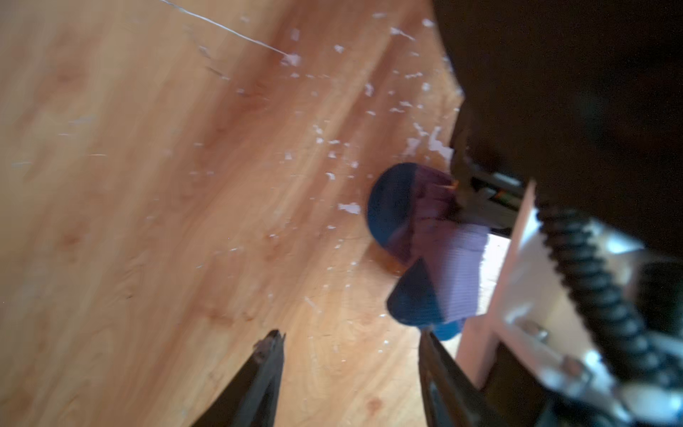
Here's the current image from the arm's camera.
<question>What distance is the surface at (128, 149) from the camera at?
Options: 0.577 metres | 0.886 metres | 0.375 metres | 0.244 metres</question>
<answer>0.244 metres</answer>
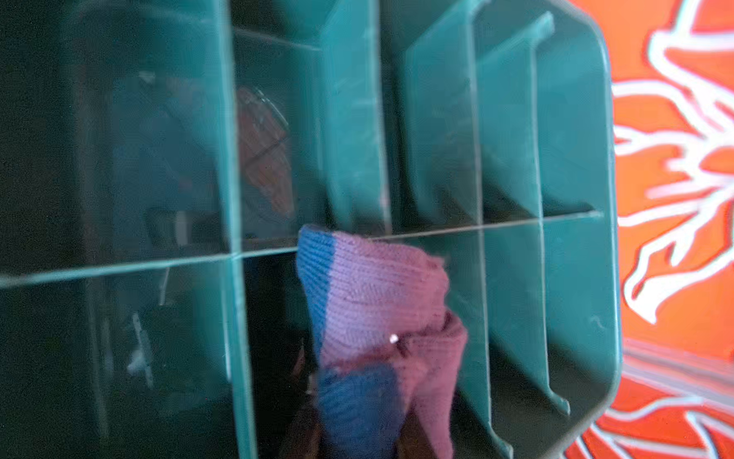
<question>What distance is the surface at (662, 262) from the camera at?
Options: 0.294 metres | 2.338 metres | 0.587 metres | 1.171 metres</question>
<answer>0.294 metres</answer>
